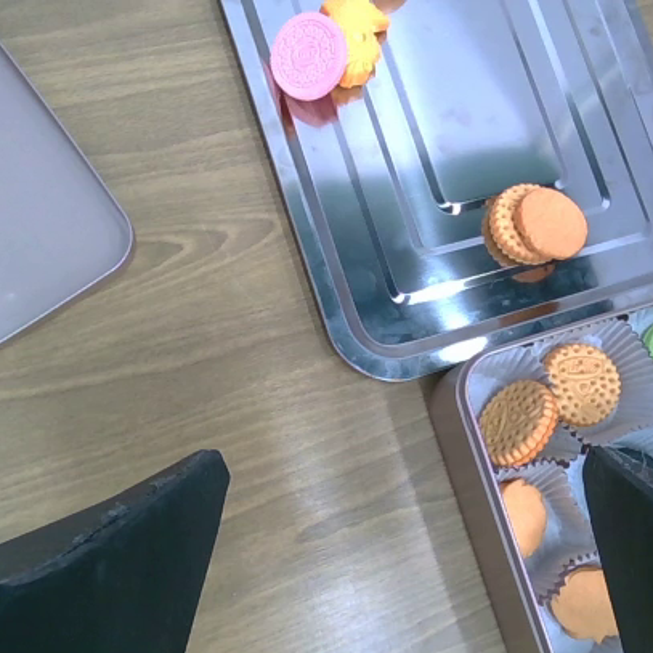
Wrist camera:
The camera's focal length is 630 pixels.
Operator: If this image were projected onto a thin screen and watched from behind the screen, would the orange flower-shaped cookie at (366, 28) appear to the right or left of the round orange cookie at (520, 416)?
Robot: right
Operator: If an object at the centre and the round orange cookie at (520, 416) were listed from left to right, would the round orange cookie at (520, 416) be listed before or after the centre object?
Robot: after
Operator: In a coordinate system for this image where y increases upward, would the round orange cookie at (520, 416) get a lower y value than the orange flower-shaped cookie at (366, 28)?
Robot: yes
